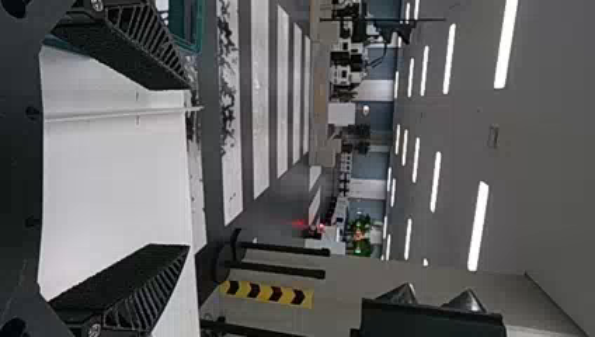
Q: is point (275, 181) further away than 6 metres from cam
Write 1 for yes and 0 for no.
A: 0
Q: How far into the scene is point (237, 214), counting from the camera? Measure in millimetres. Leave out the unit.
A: 2920
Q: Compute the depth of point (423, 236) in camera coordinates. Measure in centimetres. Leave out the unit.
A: 700.0
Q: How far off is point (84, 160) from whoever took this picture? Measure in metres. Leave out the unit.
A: 0.411
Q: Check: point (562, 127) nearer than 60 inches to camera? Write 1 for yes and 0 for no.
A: 0
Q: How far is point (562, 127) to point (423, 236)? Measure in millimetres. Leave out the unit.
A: 5012
